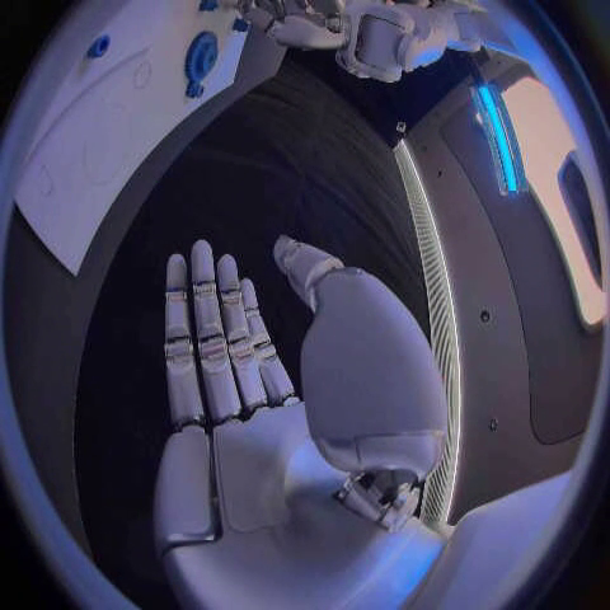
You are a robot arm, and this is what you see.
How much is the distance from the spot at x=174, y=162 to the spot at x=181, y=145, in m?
0.025 m
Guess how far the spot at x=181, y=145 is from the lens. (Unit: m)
0.199 m
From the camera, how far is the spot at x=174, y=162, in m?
0.207 m
